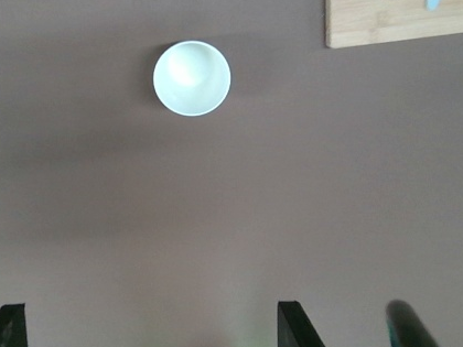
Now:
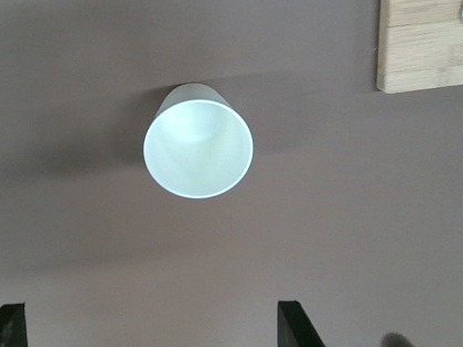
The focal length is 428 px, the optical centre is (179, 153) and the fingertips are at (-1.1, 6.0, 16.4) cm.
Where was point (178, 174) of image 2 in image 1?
[178, 102]
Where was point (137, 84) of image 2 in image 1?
[149, 41]
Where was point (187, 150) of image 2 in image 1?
[186, 91]
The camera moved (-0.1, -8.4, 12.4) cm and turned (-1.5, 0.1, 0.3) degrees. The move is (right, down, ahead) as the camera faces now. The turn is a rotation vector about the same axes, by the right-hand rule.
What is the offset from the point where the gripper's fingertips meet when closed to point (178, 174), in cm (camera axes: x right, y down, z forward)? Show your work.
Same point in image 1: (178, 102)
Lens distortion: small
With the camera's turn undone = (178, 102) rotated by (1.5, -0.1, -0.3) degrees = (177, 91)
Parallax in y = 91 - 174 = -83 px
Pixels from centre = 91 - 153 = -62 px
Depth = (focal length * move down - pixels from centre * move ahead) / parallax = (428 * (-8.4) - (-62) * 12.4) / (-83) = (-3595.2 - (-768.8)) / (-83) = -2826.4 / (-83) = 34.1 cm
Right of the camera = (x - centre x) * depth / focal length = (178 - 179) * 34.1 / 428 = -0.1 cm
Down from the camera = (y - centre y) * depth / focal length = (174 - 153) * 34.1 / 428 = 1.7 cm
Offset = (right, down, depth) - fingertips = (-0.1, 1.7, 34.1) - (-1.1, 6.0, 16.4) = (1.0, -4.3, 17.7) cm
If I closed now, would that point be between the fingertips? no
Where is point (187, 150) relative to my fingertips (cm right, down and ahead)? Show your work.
Same point in image 1: (186, 91)
Lens distortion: small
With the camera's turn undone = (186, 91) rotated by (1.5, -0.1, -0.3) degrees = (185, 79)
Parallax in y = 79 - 150 = -71 px
Pixels from centre = 79 - 153 = -74 px
Depth = (focal length * move down - pixels from centre * move ahead) / parallax = (428 * (-8.4) - (-74) * 12.4) / (-71) = (-3595.2 - (-917.6)) / (-71) = -2677.6 / (-71) = 37.7 cm
Right of the camera = (x - centre x) * depth / focal length = (187 - 179) * 37.7 / 428 = 0.7 cm
Down from the camera = (y - centre y) * depth / focal length = (150 - 153) * 37.7 / 428 = -0.3 cm
Offset = (right, down, depth) - fingertips = (0.7, -0.3, 37.7) - (-1.1, 6.0, 16.4) = (1.8, -6.3, 21.3) cm
If I closed now, would that point be between the fingertips? no
